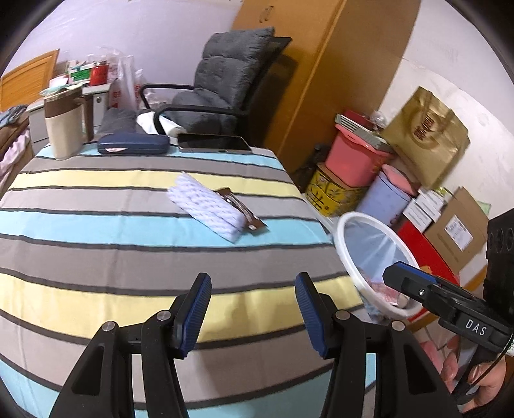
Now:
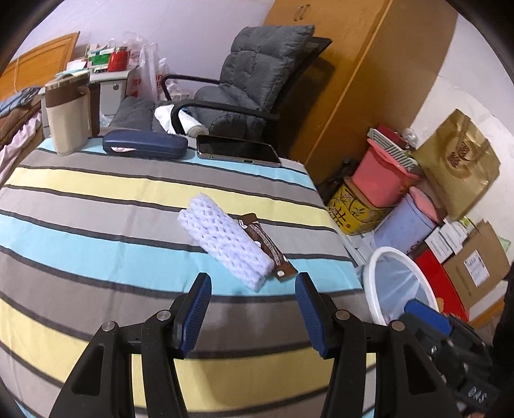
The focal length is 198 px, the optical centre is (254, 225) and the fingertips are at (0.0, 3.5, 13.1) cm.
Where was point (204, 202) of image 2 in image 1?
[187, 179]
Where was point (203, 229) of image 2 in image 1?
[187, 198]
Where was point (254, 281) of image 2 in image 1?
[229, 232]
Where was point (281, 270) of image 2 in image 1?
[252, 225]
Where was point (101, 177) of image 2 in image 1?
[100, 172]
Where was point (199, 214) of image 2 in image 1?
[183, 188]
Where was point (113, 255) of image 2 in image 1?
[116, 225]
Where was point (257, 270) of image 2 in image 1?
[232, 223]
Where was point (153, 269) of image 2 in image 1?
[149, 232]
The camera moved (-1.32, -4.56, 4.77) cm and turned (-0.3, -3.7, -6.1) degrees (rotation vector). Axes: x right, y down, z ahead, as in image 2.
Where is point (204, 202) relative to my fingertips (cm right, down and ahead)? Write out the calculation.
Match in image 1: (187, 179)
Lens distortion: too large to triangulate
Estimated depth ≈ 19.4 cm
Right of the camera ≈ -5.1 cm
Down from the camera ≈ -2.3 cm
Offset = (right, down, depth) − fingertips = (-5.1, -2.3, 19.4) − (0.0, 3.5, 13.1) = (-5.1, -5.8, 6.3) cm
Between the fingers? no
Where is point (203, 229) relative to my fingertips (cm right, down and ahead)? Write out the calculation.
Match in image 1: (187, 198)
Lens distortion: small
Corrected for the turn = (187, 198) rotated by (0.3, 3.7, 6.1) degrees = (204, 191)
Shift in y = 191 − 229 = -38 px
Pixels from centre = 191 − 225 = -34 px
Depth = (focal length × move down − pixels from centre × move ahead) ÷ shift = (198 × (-4.56) − (-34) × 4.77) ÷ (-38) = (-902.88 − (-162.18)) ÷ (-38) = -740.7 ÷ (-38) = 19.5 cm
Right of the camera ≈ -5.2 cm
Down from the camera ≈ 0.4 cm
Offset = (right, down, depth) − fingertips = (-5.2, 0.4, 19.5) − (0.0, 3.5, 13.1) = (-5.2, -3.1, 6.4) cm
Between the fingers? no
